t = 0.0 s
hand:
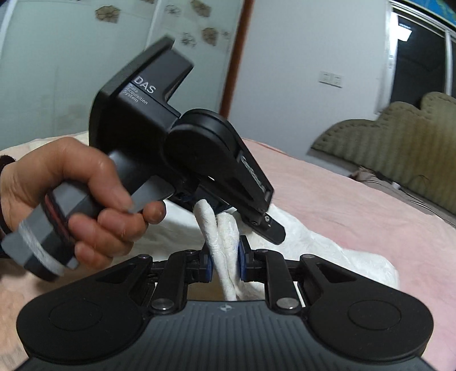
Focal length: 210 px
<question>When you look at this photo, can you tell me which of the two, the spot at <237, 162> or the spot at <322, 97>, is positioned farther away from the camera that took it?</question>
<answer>The spot at <322, 97>.</answer>
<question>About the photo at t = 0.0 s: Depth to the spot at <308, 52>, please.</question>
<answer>1258 millimetres.</answer>
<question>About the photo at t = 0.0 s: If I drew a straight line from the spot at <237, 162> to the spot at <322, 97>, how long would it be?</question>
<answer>1505 millimetres.</answer>
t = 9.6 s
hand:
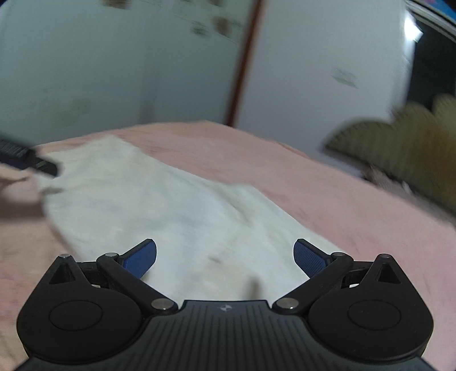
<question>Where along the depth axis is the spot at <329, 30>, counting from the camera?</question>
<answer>1085 millimetres.</answer>
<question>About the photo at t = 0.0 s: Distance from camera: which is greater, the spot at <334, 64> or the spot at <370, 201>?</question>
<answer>The spot at <334, 64>.</answer>
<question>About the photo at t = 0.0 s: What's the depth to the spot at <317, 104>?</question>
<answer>1341 millimetres.</answer>
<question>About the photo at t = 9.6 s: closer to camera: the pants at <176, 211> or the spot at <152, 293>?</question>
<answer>The spot at <152, 293>.</answer>
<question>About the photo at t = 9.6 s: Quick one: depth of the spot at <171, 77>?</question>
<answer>994 millimetres.</answer>
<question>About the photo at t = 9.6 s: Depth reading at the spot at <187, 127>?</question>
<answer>651 millimetres.</answer>
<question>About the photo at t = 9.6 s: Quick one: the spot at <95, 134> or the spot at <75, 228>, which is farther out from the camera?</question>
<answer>The spot at <95, 134>.</answer>
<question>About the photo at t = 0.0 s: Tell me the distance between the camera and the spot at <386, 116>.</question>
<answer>1051 millimetres.</answer>
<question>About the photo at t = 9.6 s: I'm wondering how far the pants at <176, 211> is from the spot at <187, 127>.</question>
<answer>462 millimetres.</answer>
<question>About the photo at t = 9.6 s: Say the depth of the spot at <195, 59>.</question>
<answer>1073 millimetres.</answer>
